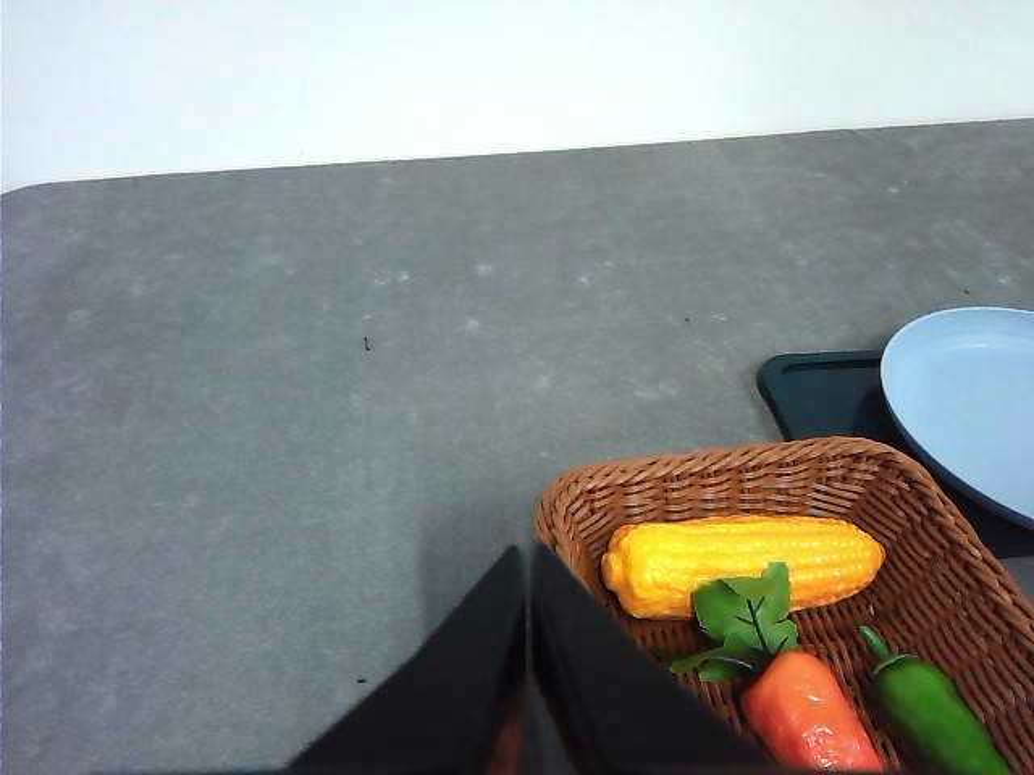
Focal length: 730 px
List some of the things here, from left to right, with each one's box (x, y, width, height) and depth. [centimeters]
1. brown wicker basket: [536, 438, 498, 335], 34.4 cm
2. yellow corn cob: [601, 515, 284, 103], 32.9 cm
3. orange carrot: [742, 651, 142, 121], 29.4 cm
4. black tray: [758, 350, 276, 207], 49.9 cm
5. green chili pepper: [860, 625, 151, 150], 30.3 cm
6. light blue plate: [881, 307, 153, 221], 50.4 cm

